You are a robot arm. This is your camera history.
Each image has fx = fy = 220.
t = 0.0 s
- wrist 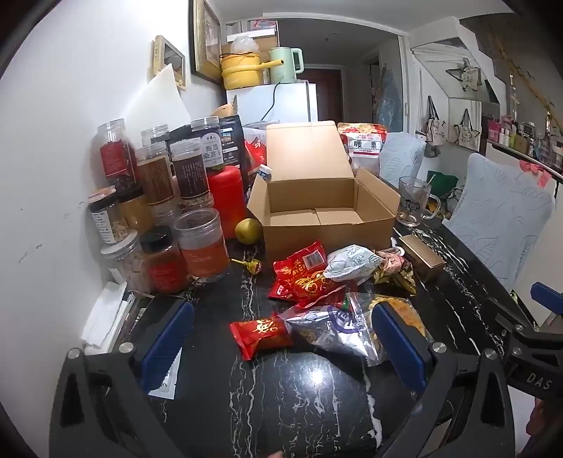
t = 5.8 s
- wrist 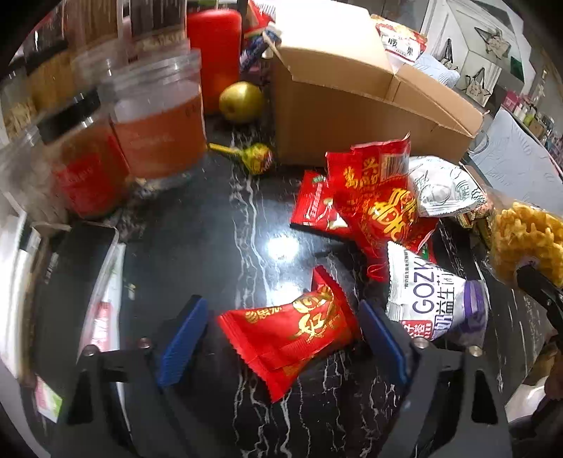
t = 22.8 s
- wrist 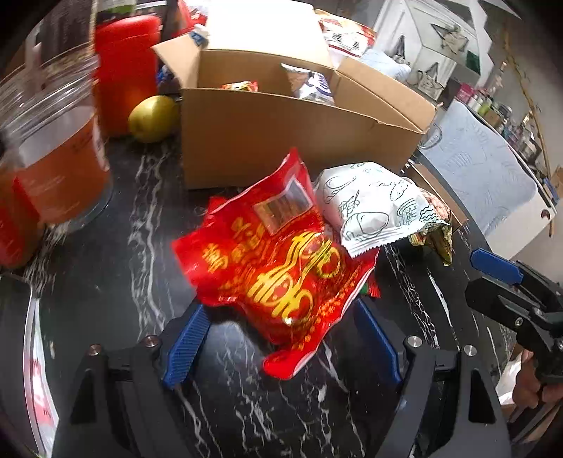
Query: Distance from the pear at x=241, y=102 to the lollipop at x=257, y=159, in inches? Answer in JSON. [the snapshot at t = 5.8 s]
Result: {"result_in": 3.7}
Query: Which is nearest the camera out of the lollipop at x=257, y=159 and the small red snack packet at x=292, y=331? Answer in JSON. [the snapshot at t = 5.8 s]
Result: {"result": "small red snack packet"}
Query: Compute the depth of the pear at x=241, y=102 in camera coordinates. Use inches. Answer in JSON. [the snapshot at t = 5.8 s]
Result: {"result_in": 8.1}
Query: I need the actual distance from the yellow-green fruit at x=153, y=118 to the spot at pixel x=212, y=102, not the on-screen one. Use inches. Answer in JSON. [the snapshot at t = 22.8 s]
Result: {"result_in": 4.1}
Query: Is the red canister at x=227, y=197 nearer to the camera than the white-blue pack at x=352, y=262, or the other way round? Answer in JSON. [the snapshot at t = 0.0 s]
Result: {"result": "white-blue pack"}
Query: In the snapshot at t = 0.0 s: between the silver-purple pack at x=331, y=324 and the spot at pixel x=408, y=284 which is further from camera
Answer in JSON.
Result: {"result": "spot at pixel x=408, y=284"}
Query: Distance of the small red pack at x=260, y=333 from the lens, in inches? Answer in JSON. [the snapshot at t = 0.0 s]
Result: {"result_in": 9.5}
